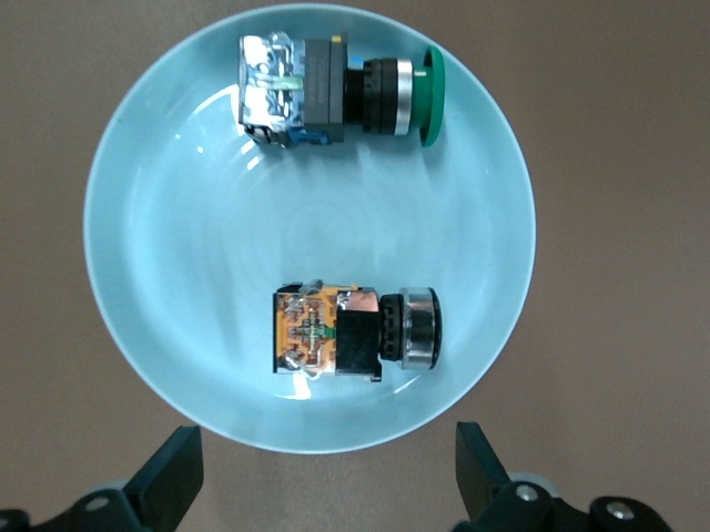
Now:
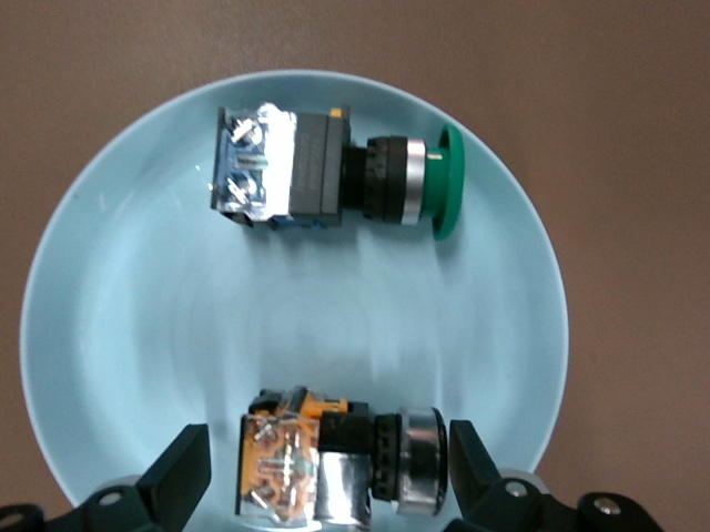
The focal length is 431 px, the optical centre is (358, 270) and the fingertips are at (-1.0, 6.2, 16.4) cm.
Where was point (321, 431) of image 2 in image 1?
[338, 305]
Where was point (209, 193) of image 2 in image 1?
[233, 112]
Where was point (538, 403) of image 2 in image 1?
[510, 286]
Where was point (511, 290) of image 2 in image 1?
[488, 192]
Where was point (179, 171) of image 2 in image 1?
[201, 100]
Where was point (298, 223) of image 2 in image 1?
[309, 137]
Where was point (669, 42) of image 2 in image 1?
out of view
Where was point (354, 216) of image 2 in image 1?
[354, 131]
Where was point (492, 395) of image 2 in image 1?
[472, 282]
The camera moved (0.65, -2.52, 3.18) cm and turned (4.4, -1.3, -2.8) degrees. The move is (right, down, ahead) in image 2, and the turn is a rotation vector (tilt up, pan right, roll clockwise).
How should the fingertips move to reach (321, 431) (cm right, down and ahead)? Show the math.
Match in image 1: (338, 305)
Lens distortion: small
Without the rotation = (338, 305) rotated by (-4.4, 1.3, 2.8) degrees = (345, 338)
Shift in y = 338 - 431 = -93 px
Pixels from centre = 338 - 270 = 68 px
Depth = (focal length × move down - pixels from centre × move ahead) / shift = (431 × (-2.52) - 68 × 3.18) / (-93) = (-1086.12 - 216.24) / (-93) = -1302.36 / (-93) = 14.0 cm
Right of the camera = (x - centre x) × depth / focal length = (321 - 358) × 14.0 / 431 = -1.2 cm
Down from the camera = (y - centre y) × depth / focal length = (431 - 270) × 14.0 / 431 = 5.2 cm
Offset = (right, down, depth) - fingertips = (-1.2, 5.2, 14.0) - (-1.0, 6.2, 16.4) = (-0.2, -1.0, -2.4) cm
Between the fingers? maybe
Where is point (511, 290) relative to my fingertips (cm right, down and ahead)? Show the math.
Match in image 1: (488, 192)
Lens distortion: small
Without the rotation = (488, 192) rotated by (-4.4, 1.3, 2.8) degrees = (500, 232)
Shift in y = 232 - 290 = -58 px
Pixels from centre = 232 - 270 = -38 px
Depth = (focal length × move down - pixels from centre × move ahead) / shift = (431 × (-2.52) - (-38) × 3.18) / (-58) = (-1086.12 - (-120.84)) / (-58) = -965.28 / (-58) = 16.6 cm
Right of the camera = (x - centre x) × depth / focal length = (511 - 358) × 16.6 / 431 = 5.9 cm
Down from the camera = (y - centre y) × depth / focal length = (290 - 270) × 16.6 / 431 = 0.8 cm
Offset = (right, down, depth) - fingertips = (5.9, 0.8, 16.6) - (-1.0, 6.2, 16.4) = (6.9, -5.4, 0.2) cm
Between the fingers? no
